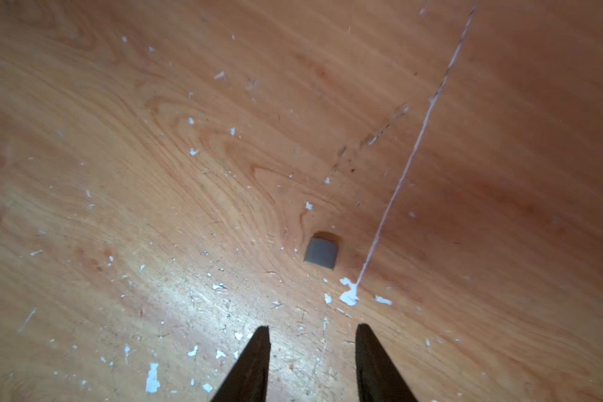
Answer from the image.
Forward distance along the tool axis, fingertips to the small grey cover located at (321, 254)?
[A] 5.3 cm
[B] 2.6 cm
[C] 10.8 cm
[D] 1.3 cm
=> [A] 5.3 cm
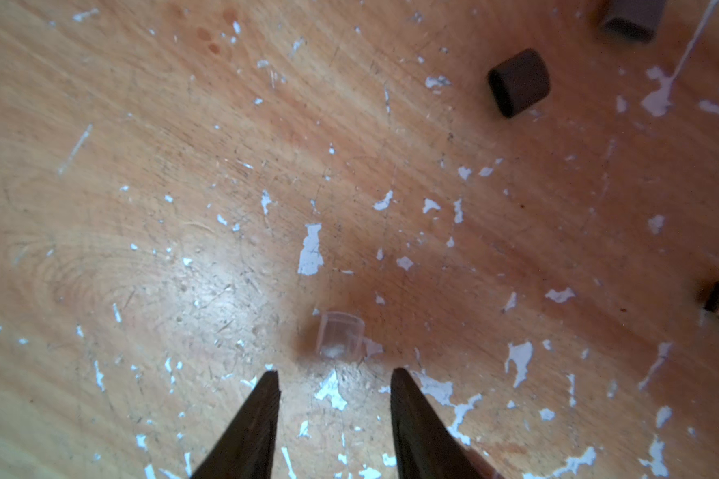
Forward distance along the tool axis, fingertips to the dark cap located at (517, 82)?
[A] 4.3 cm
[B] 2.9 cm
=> [A] 4.3 cm
